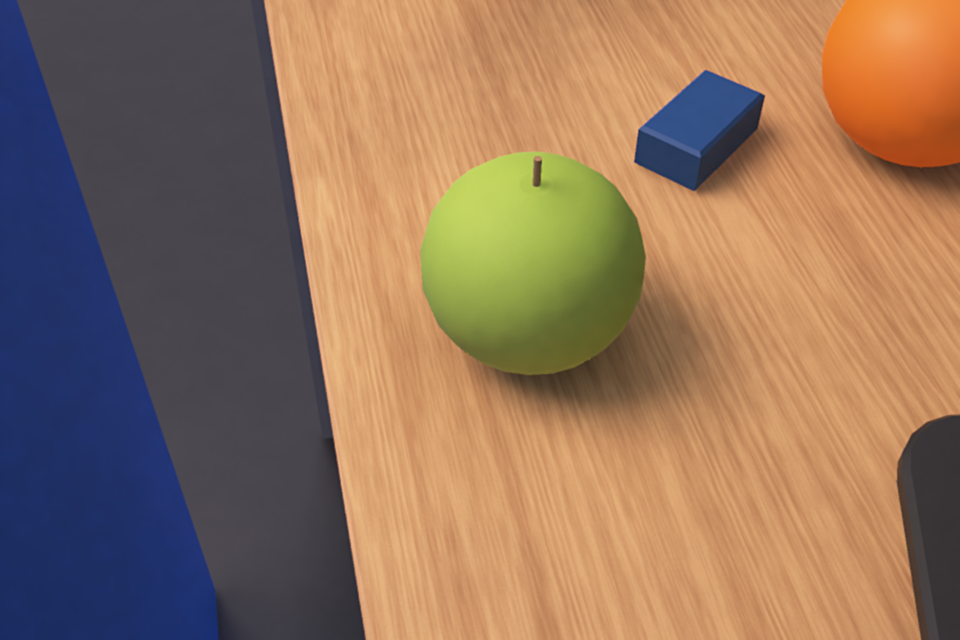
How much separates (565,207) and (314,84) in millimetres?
194

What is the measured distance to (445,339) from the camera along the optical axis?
1.295 ft

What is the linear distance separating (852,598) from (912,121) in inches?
7.30

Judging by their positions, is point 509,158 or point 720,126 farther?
point 720,126

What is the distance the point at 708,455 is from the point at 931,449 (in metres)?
0.068

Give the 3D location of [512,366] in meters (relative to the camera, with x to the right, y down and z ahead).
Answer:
(0.010, 0.015, 0.359)

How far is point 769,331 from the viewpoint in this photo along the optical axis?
398 millimetres

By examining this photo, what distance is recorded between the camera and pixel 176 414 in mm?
1430

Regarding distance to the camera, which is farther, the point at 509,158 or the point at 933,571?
the point at 509,158

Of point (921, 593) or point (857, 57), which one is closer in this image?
point (921, 593)

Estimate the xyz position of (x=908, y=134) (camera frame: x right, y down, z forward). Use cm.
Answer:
(16.0, -6.9, 42.2)

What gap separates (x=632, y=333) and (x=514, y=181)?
80 millimetres

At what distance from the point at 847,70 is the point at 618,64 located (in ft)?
0.366

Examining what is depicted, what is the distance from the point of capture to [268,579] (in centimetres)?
127.3

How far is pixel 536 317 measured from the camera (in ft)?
1.116

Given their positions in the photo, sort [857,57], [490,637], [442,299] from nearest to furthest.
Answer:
[490,637], [442,299], [857,57]

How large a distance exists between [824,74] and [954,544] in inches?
7.86

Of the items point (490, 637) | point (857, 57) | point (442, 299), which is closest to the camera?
point (490, 637)

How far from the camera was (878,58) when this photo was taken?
41.6 centimetres

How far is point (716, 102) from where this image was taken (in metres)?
0.455

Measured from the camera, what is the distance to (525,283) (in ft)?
1.104

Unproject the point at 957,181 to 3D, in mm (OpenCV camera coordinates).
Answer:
(191, -55, 453)

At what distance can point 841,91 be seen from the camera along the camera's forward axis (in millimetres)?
434
